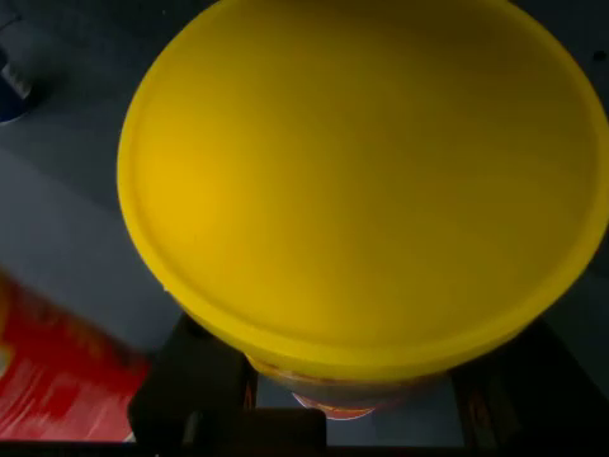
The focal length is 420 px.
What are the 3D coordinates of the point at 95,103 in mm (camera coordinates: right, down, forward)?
(-217, -130, 436)

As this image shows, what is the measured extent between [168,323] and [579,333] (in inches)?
11.48

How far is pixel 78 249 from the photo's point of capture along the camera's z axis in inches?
13.49

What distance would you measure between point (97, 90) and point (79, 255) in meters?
0.204

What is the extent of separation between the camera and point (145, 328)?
0.302 m

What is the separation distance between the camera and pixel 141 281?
0.323m

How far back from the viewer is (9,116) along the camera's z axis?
1.358 ft

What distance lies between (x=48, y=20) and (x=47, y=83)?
0.088 meters

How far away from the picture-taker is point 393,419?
26.3 cm

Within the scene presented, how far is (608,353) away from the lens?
27.9cm

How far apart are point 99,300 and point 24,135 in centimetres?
22.0

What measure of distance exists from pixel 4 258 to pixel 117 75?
22.6cm

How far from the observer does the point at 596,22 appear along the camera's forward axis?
0.193 meters

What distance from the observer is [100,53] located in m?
0.473

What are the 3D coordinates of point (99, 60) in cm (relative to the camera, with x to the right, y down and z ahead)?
(-23.2, -19.0, 47.5)

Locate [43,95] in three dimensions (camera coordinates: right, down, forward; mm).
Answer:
(-278, -142, 449)

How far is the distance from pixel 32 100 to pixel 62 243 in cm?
18.5

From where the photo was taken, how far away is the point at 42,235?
353 mm
